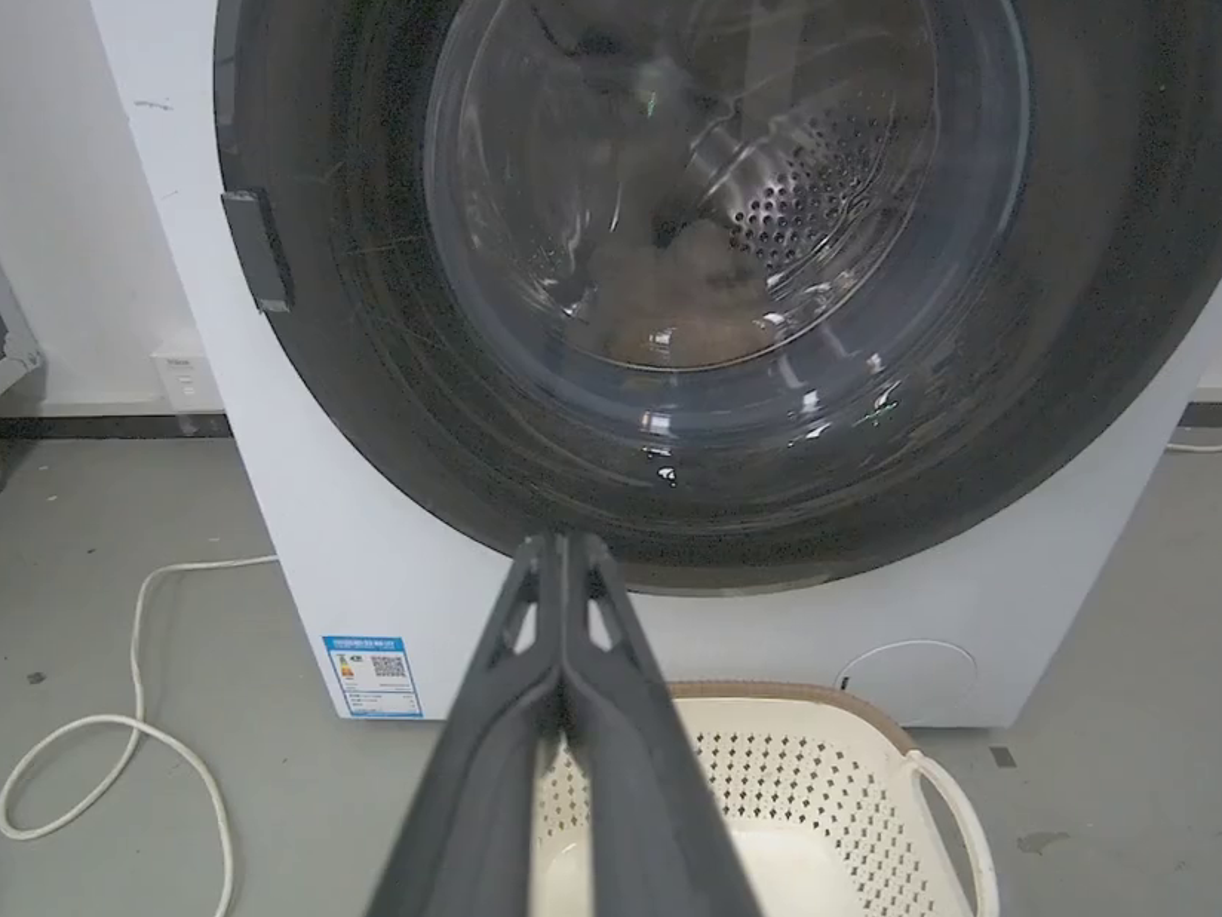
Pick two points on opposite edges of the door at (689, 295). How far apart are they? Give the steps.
Actual span ≈ 48.5 cm
Endpoints: (255, 295), (1209, 295)
Apparent span = 1209 - 255 = 954 px
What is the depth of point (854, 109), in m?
0.38
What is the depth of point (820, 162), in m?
0.40
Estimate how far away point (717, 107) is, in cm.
39.0
